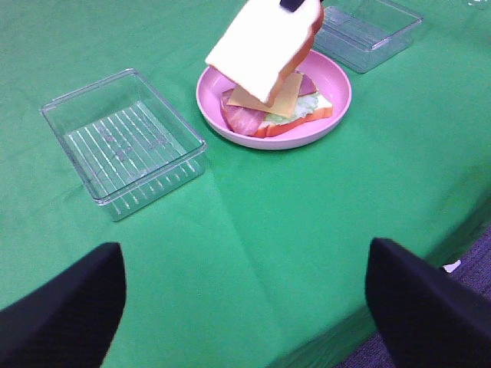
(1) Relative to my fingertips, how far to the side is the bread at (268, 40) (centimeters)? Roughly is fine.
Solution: Right by 3cm.
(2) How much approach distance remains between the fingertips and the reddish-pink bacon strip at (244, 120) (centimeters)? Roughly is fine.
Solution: Around 38cm.
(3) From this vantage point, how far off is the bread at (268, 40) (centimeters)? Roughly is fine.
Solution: Around 42cm.
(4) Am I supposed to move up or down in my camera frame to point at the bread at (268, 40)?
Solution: Up.
